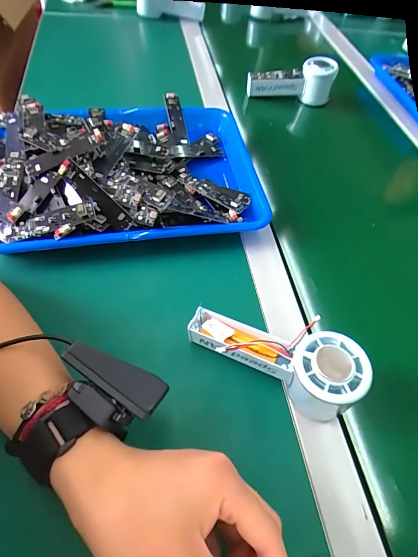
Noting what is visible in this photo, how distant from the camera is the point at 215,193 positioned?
1.337ft

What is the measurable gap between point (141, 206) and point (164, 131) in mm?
187

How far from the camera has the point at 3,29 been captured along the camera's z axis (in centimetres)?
68.0

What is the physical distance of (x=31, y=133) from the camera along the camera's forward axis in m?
0.38

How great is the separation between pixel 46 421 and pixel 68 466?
0.102ft

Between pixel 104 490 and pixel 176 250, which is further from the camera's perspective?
pixel 176 250

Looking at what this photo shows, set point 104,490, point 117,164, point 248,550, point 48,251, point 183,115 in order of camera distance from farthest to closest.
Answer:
point 183,115
point 117,164
point 48,251
point 248,550
point 104,490

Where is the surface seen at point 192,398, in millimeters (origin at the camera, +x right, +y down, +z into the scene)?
(-14, 105, 292)

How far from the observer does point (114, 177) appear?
373 mm

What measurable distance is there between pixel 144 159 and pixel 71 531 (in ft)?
1.22

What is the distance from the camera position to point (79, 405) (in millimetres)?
207

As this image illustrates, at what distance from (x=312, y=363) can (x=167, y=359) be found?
0.434 ft

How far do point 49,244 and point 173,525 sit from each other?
0.896ft

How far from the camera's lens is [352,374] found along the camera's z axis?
0.827ft

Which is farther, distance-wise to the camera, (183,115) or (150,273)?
(183,115)

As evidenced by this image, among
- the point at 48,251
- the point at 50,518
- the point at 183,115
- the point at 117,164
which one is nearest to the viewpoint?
the point at 50,518

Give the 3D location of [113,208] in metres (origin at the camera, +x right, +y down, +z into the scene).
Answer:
(-0.099, -0.073, 0.346)

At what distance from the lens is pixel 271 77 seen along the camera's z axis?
59.9 cm

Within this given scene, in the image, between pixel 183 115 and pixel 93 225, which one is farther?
pixel 183 115

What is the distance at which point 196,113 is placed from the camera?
500mm

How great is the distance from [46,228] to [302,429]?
30.9 centimetres

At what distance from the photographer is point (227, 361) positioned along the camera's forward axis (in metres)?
0.31

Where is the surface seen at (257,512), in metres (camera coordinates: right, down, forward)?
(0.027, 0.133, 0.191)
